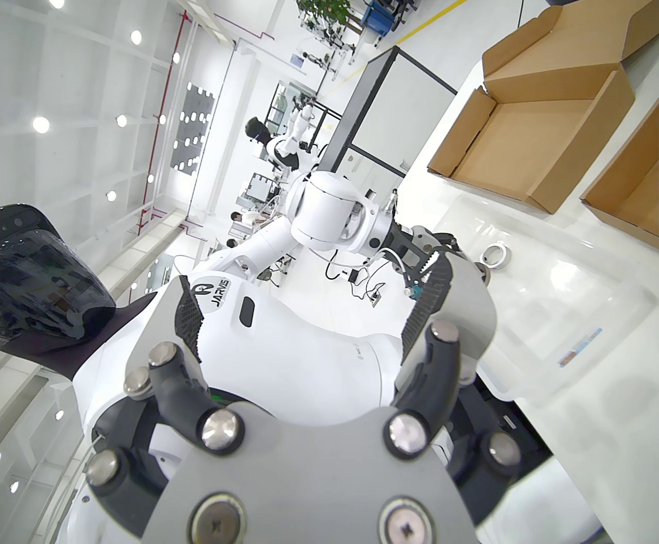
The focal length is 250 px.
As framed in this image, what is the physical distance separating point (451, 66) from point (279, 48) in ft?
14.15

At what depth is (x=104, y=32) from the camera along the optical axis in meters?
3.47

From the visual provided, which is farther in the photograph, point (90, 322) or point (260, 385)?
point (90, 322)

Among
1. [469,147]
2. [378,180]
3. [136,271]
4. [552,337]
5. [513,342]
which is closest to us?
[552,337]

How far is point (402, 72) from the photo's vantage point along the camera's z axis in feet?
2.88

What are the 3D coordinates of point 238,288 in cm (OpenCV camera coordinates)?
(-12.8, 3.9, 41.7)

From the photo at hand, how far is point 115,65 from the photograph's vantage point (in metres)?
3.95

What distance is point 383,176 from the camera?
1.06 m

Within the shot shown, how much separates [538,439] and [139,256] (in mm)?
6923

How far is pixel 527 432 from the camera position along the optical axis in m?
0.32

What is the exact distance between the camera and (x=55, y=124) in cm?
341.2

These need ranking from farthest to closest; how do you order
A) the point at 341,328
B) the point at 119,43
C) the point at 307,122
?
the point at 119,43
the point at 341,328
the point at 307,122

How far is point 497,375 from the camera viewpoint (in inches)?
14.46

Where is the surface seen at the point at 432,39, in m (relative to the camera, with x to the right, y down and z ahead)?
(1.328, -2.532, 2.550)

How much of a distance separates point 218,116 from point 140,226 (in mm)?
3296

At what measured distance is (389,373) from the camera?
1.490 feet

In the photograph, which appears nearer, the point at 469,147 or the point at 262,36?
the point at 469,147

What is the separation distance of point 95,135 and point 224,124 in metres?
2.38

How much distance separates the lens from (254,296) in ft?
1.44

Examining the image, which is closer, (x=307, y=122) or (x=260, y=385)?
(x=260, y=385)

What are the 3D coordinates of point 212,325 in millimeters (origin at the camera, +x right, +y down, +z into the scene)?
(-142, 82, 343)

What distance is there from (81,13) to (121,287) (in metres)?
4.77

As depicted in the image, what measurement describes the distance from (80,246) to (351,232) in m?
6.49
